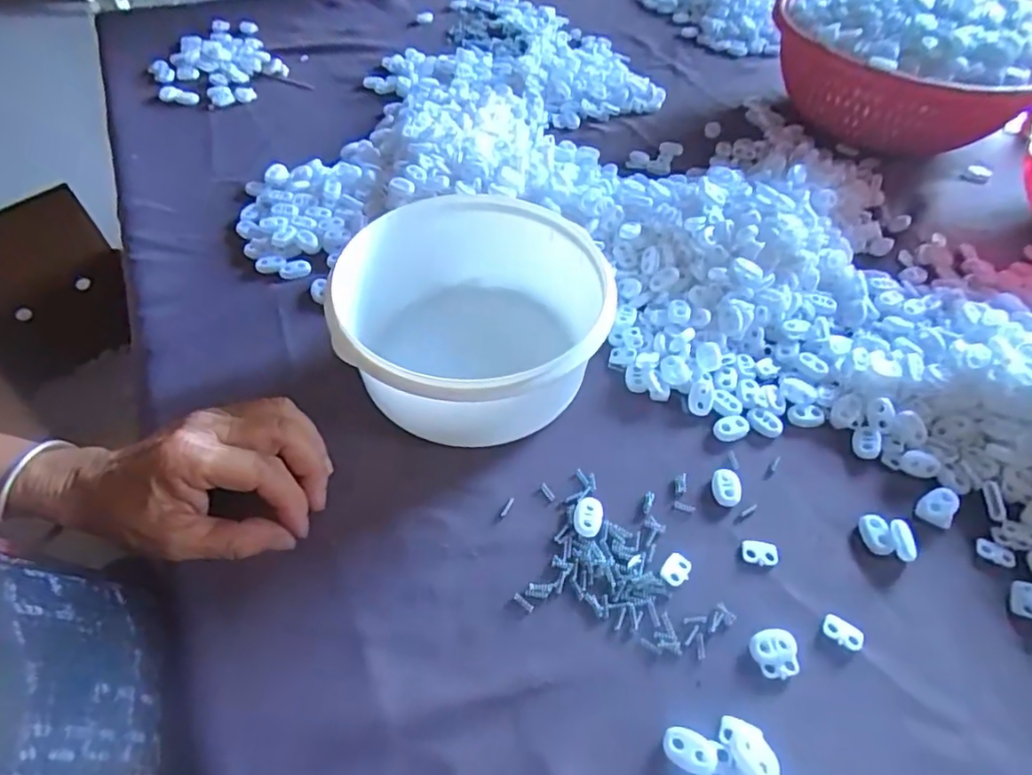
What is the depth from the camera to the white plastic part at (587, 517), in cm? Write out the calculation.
Opposite edges: (587, 496), (587, 538)
True size parallel to the image plane ≈ 2.3 cm
Apparent size = 538 - 496 = 42 px
Focal length ≈ 600 px
Distance = focal length · true size / apparent size = 600 · 2.3 / 42 = 32.9 cm
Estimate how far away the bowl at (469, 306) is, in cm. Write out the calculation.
Opposite edges: (323, 306), (616, 306)
True size parallel to the image plane ≈ 18.6 cm
Apparent size = 616 - 323 = 293 px
Distance = focal length · true size / apparent size = 600 · 18.6 / 293 = 38.1 cm
